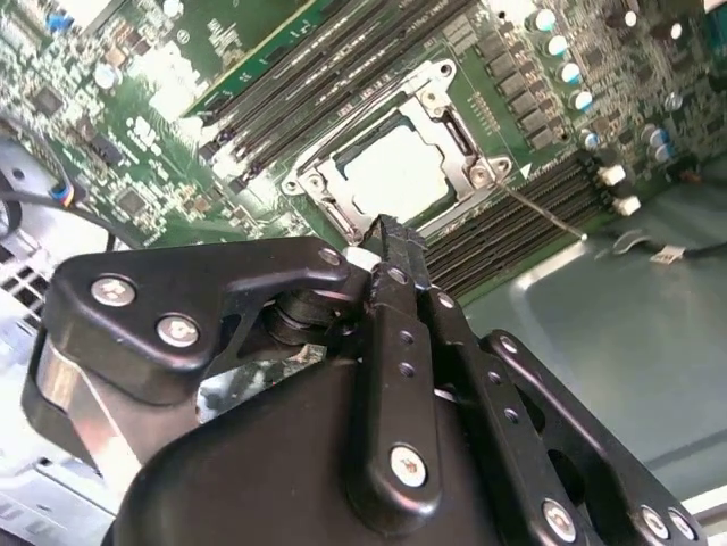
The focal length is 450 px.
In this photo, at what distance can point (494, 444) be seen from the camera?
2.97 inches

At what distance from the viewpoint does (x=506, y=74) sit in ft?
0.68

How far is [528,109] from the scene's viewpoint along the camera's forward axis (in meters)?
0.21

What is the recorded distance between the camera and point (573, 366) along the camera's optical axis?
0.20 m

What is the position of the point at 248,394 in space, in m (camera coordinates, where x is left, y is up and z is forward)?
(0.080, -0.087, 0.319)

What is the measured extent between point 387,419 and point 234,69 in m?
0.16

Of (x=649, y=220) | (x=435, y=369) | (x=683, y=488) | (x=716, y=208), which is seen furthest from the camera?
(x=649, y=220)

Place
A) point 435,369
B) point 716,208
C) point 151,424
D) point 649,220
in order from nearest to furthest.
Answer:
point 151,424 < point 435,369 < point 716,208 < point 649,220

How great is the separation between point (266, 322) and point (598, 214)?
8.09 inches

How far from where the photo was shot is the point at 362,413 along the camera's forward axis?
0.230ft

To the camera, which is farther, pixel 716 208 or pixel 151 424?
pixel 716 208

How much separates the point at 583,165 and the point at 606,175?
0.01 metres

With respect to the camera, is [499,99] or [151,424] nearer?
[151,424]

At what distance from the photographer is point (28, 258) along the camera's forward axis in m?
0.27

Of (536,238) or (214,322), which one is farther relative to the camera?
(536,238)

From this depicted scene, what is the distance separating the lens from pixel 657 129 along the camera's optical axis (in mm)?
221

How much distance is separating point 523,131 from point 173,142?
0.17m

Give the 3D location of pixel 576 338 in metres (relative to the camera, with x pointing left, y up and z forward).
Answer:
(-0.100, -0.031, 0.209)

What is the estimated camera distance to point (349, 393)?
80 mm

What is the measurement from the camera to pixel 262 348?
10.4 cm

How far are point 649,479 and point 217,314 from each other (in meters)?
0.09

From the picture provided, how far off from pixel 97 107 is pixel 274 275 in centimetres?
18.1

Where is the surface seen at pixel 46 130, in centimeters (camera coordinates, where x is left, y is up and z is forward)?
(15.6, 7.0, 22.1)
